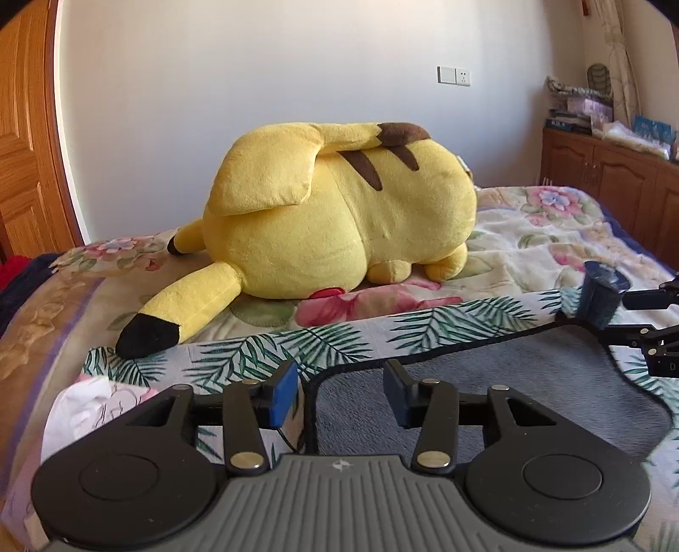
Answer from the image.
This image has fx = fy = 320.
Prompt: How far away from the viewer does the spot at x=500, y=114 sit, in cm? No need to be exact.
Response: roughly 125 centimeters

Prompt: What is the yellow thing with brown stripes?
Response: a Pikachu plush toy

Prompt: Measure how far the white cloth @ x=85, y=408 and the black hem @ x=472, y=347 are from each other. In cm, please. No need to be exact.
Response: roughly 31 centimeters

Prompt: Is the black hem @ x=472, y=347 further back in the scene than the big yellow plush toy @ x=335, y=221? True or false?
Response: false

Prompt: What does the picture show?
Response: A robot gripper faces a bed with floral bedding, where a large yellow plush toy lies behind a grey cloth and a leaf-patterned cloth.

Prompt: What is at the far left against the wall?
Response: a wooden door

